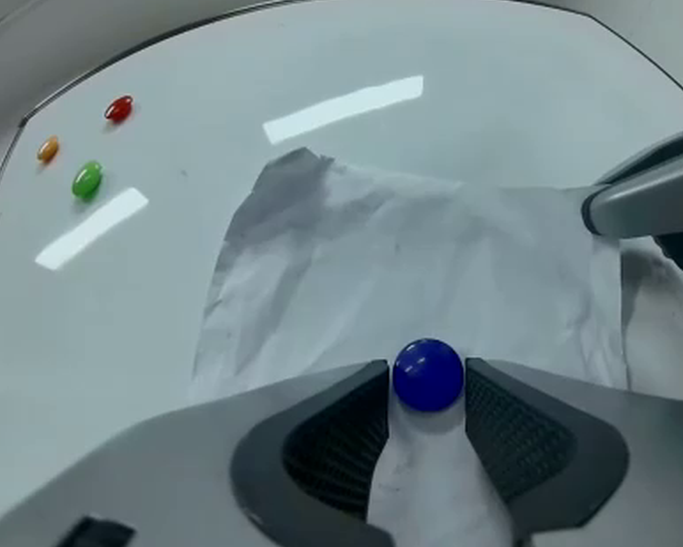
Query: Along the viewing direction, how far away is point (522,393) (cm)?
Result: approx. 6.9 centimeters
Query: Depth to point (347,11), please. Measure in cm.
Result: approx. 24.1 centimeters
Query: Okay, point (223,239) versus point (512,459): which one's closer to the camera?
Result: point (512,459)
